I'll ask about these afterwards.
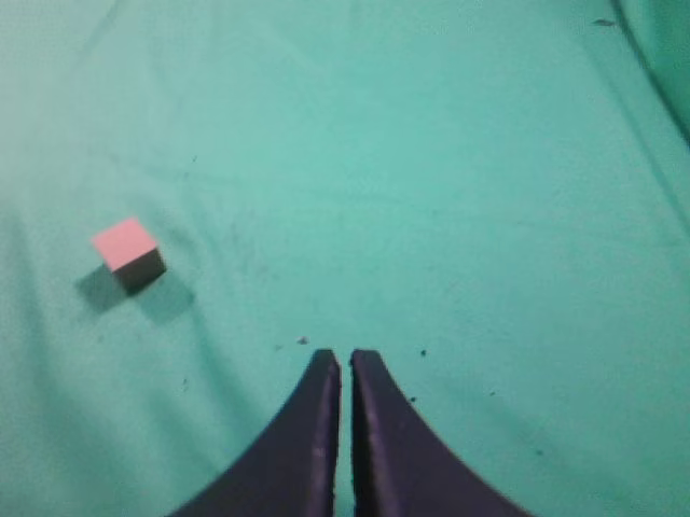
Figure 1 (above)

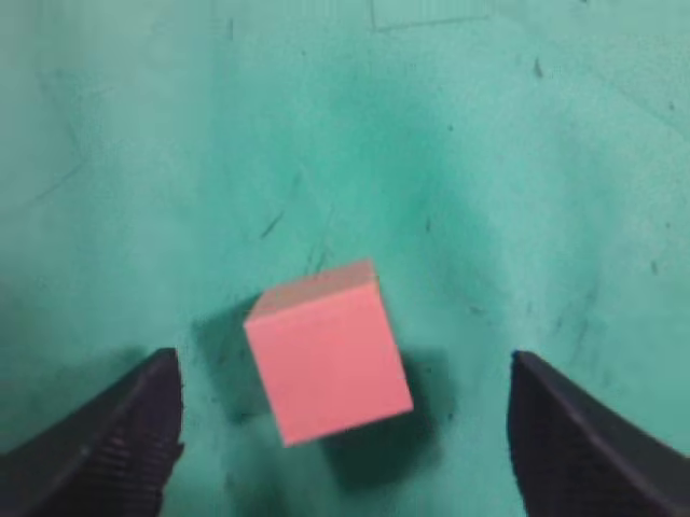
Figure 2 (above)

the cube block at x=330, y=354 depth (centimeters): 11.3
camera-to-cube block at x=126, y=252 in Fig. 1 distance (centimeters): 32.0
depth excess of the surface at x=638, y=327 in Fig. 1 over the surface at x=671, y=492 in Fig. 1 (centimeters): 5.6
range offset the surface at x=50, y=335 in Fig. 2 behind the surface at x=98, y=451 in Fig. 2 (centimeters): 7.0
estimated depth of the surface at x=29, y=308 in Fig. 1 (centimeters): 32.7
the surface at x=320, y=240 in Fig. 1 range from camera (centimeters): 36.9
